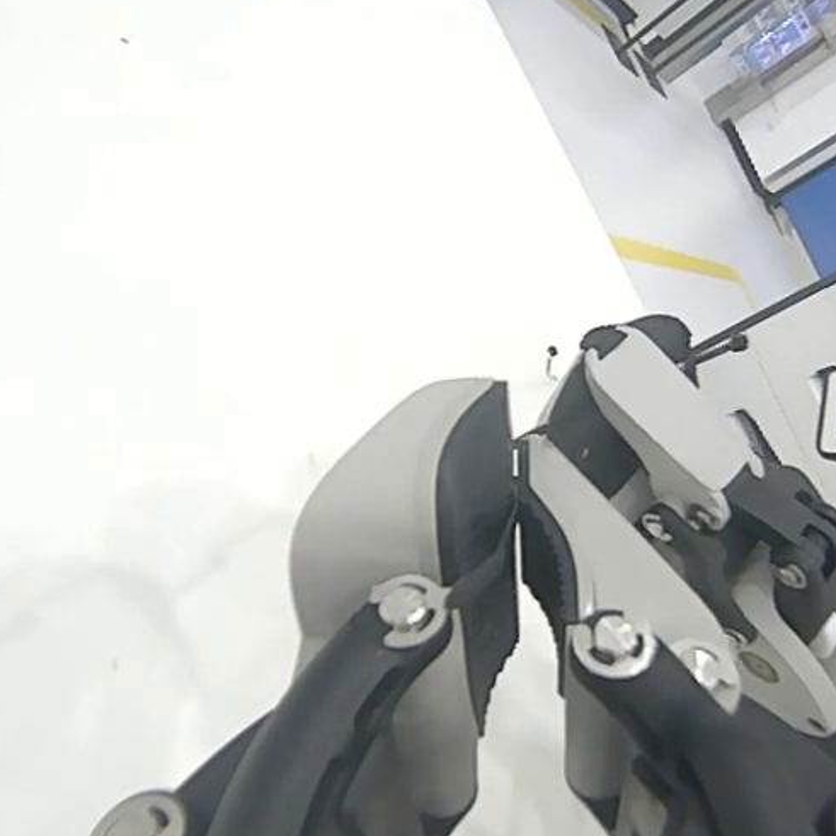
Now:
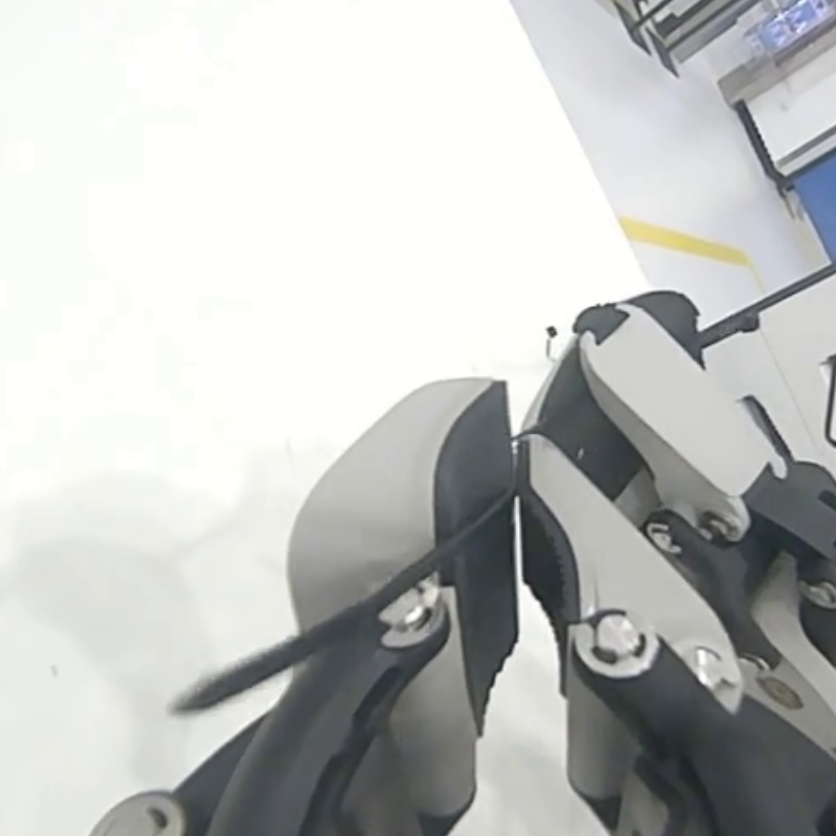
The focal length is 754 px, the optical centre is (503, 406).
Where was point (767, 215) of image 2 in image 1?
[755, 231]
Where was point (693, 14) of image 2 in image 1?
[680, 36]
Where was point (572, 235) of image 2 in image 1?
[565, 256]
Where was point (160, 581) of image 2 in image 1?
[163, 597]
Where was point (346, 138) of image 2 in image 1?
[339, 167]
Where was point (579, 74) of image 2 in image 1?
[568, 95]
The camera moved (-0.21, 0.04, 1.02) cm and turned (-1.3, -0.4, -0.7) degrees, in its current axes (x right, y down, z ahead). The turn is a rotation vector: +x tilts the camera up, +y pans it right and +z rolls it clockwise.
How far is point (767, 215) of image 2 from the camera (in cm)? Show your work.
Same point in image 1: (755, 231)
Lens distortion: small
With the camera's turn undone = (755, 231) rotated by (1.3, 0.4, 0.7) degrees = (765, 216)
Disparity in x = 765 - 767 = -2 px, too small to triangulate
Estimated depth ≈ 308.5 cm
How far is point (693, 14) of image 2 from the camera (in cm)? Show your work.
Same point in image 1: (680, 36)
Lens distortion: small
With the camera's turn undone = (680, 36) rotated by (1.3, 0.4, 0.7) degrees = (692, 16)
Disparity in y = 16 - 14 = 2 px, too small to triangulate
Estimated depth ≈ 282.8 cm
